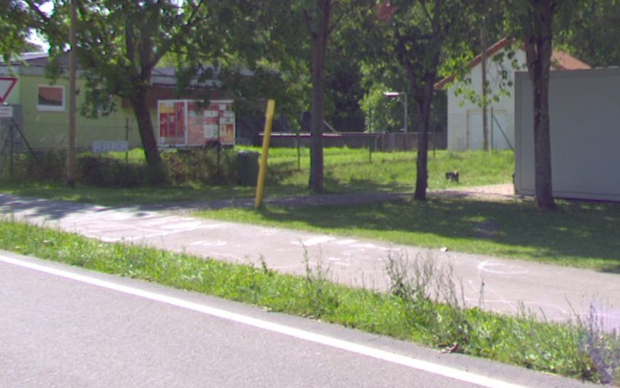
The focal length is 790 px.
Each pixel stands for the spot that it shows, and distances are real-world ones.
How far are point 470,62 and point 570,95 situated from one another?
2666 millimetres

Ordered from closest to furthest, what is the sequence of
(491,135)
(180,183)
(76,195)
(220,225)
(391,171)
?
(220,225) → (76,195) → (180,183) → (391,171) → (491,135)

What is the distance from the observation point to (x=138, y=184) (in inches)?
994

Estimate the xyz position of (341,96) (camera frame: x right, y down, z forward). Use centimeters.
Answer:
(269, -771, 6463)

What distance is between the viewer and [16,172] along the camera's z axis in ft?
78.7

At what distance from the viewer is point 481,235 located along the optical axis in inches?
432

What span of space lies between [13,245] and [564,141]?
465 inches

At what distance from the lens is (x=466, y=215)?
14.2 metres

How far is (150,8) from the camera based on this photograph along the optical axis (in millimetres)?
22396

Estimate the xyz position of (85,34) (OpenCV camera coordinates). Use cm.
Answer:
(-672, -476, 2511)

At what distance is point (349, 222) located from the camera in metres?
12.7

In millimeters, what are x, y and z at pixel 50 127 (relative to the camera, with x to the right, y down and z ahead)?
(-11226, -2917, 36950)

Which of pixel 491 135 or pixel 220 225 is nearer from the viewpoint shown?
pixel 220 225

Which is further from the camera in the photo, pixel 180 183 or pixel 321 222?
pixel 180 183

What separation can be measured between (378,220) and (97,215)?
4.85 metres

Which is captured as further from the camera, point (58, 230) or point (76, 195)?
point (76, 195)

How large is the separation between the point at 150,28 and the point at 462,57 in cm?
896

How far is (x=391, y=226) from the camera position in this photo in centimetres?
1207

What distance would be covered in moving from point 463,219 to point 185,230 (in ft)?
15.7

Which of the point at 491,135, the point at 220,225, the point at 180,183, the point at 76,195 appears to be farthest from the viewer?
the point at 491,135

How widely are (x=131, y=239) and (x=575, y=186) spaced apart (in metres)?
10.4

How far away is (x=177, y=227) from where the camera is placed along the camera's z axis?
1248 centimetres

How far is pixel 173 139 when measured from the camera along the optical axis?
1357 inches
